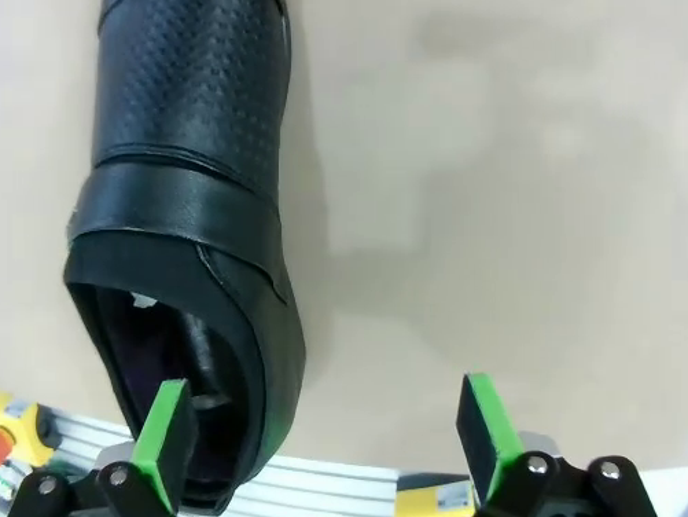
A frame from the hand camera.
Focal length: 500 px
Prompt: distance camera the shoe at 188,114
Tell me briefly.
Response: The shoe at 188,114 lies at roughly 151 mm from the camera.

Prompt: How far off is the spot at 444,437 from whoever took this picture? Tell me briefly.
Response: The range from the camera to the spot at 444,437 is 267 mm.

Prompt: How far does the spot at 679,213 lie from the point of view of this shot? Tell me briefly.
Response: The spot at 679,213 is at a depth of 202 mm.

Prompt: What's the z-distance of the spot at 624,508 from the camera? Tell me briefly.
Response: Measured from the camera, the spot at 624,508 is 80 mm away.

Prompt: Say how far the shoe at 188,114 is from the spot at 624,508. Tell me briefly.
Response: From the shoe at 188,114 to the spot at 624,508 it is 160 mm.

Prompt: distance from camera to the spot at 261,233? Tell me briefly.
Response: The range from the camera to the spot at 261,233 is 168 mm.

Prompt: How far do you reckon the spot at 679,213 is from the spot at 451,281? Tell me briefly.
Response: The distance of the spot at 679,213 from the spot at 451,281 is about 119 mm.

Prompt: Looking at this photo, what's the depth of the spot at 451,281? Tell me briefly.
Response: The depth of the spot at 451,281 is 231 mm.

